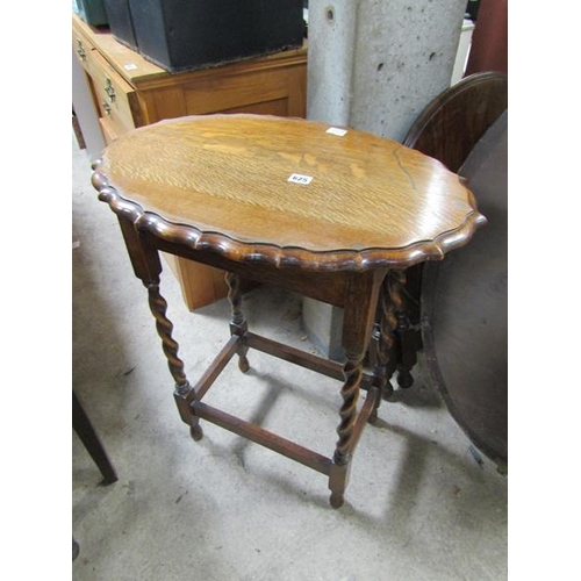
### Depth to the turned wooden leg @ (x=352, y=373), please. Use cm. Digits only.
129.5

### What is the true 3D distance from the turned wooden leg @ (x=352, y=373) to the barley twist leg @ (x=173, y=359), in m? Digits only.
0.527

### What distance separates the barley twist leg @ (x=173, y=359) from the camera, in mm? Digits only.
1572

